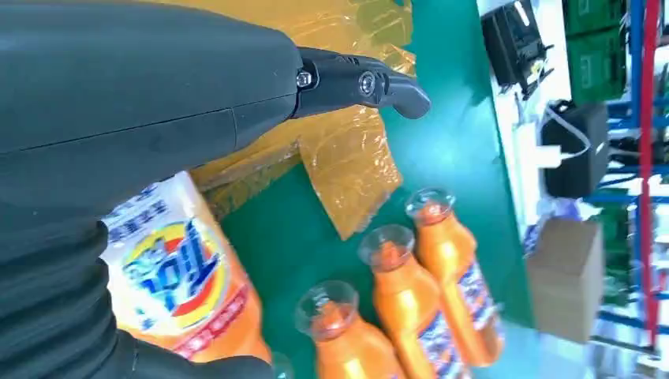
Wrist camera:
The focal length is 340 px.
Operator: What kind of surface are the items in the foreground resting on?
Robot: They are resting on a smooth green surface.
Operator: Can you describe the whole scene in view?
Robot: A black robotic gripper reaches in from the left over a green work surface. Below it are several orange bottles with clear tops and a larger orange-and-white package, with something covered in shiny brown tape nearby. Cluttered shelving, a cardboard box and dark equipment appear blurred on the right.
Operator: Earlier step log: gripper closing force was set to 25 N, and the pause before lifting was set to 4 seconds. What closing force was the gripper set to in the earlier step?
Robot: The gripper closing force was set to 25 N.
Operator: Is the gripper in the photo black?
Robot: Yes, it is black.
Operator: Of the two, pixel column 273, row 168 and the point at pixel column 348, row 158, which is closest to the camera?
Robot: Pixel column 273, row 168.
